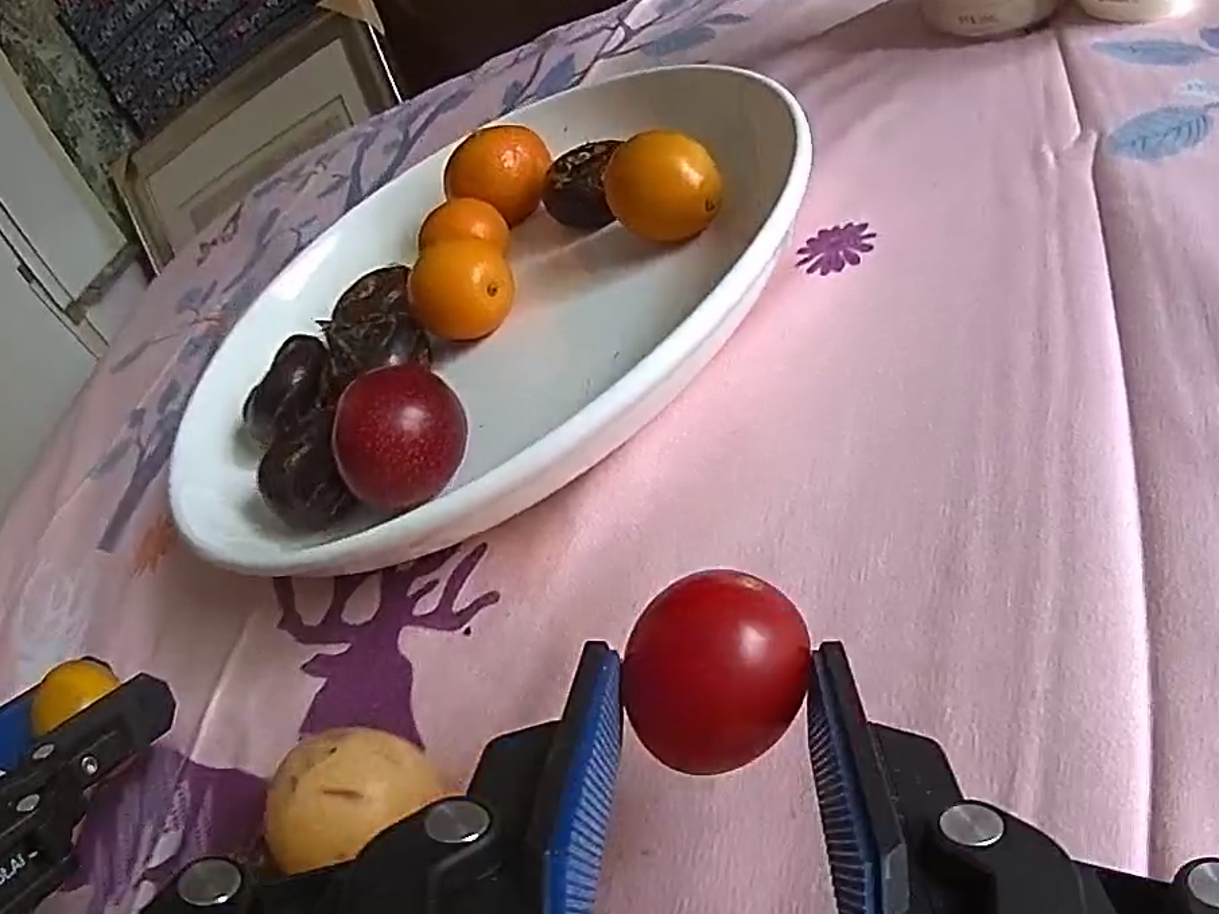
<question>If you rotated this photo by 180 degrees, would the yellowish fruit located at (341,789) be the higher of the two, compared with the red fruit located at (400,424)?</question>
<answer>yes</answer>
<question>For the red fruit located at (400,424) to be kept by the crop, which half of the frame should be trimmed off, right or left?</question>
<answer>right</answer>
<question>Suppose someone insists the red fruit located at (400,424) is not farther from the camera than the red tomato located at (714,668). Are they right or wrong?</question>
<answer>wrong</answer>
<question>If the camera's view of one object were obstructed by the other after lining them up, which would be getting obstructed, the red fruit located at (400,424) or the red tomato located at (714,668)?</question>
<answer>the red fruit</answer>
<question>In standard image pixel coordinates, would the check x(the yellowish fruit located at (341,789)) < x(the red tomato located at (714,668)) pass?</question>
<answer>yes</answer>
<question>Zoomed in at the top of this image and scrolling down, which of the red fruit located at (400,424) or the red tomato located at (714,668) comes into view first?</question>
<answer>the red fruit</answer>
